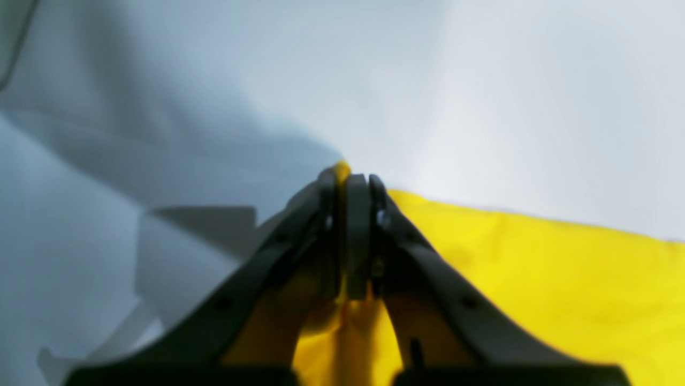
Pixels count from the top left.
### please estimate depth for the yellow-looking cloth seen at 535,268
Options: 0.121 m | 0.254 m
0.121 m

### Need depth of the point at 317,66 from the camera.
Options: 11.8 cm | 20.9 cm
11.8 cm

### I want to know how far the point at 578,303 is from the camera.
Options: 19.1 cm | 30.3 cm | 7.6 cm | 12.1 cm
12.1 cm

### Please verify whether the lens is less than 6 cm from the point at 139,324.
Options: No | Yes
No

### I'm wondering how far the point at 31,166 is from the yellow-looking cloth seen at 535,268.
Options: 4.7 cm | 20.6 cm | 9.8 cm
20.6 cm

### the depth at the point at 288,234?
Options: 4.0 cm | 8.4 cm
8.4 cm

